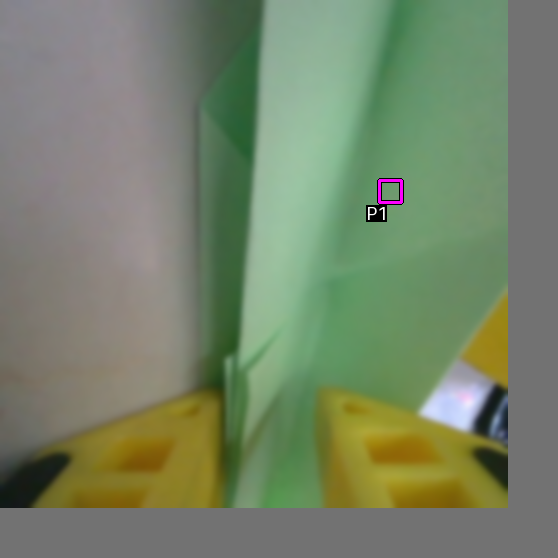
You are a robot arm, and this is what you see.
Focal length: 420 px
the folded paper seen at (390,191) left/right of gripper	right
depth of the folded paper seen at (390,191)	9 cm
